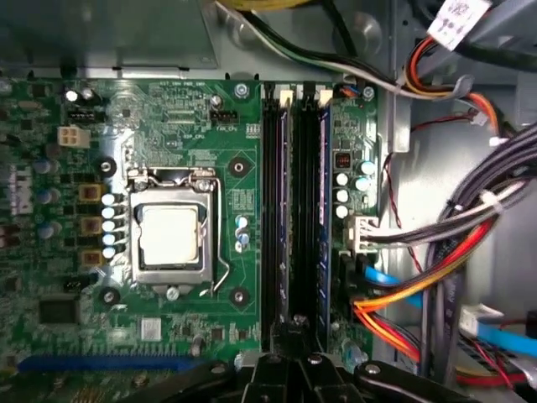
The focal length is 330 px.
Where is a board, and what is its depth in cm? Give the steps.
Position in the image: (149, 123)
Edge pixels: (130, 80), (130, 355)
Span in the image = 355 - 80 = 275 px
Physical span ≈ 15.9 cm
Depth = focal length * physical span / span in the image = 330 * 15.9 / 275 = 19.1 cm
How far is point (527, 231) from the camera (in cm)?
22.0
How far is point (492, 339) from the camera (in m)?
0.161
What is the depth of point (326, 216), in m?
0.171
